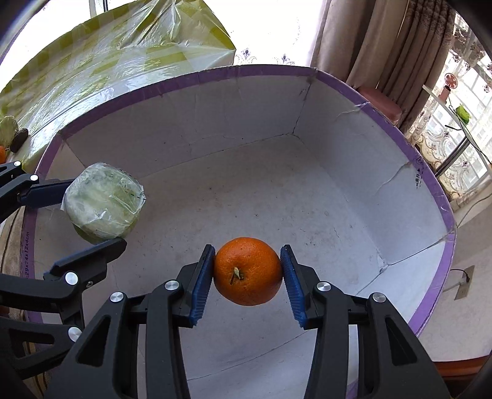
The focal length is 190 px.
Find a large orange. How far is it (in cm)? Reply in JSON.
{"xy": [250, 258], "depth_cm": 10.2}
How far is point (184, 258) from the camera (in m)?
0.175
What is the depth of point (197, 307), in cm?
7.2
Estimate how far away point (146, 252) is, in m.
0.173
